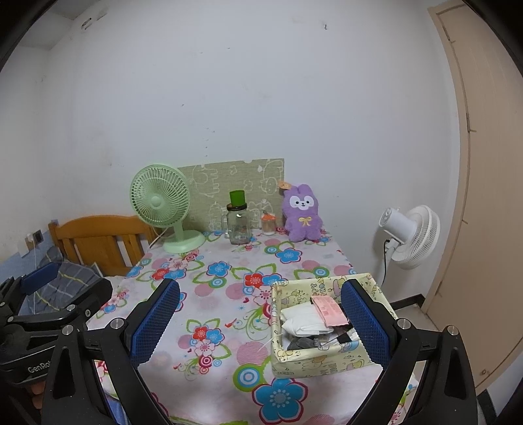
Q1. With the camera at the origin and axes x right, y down, z forward, what are the coordinates of the purple plush bunny in m?
A1. 0.155, -0.001, 0.696

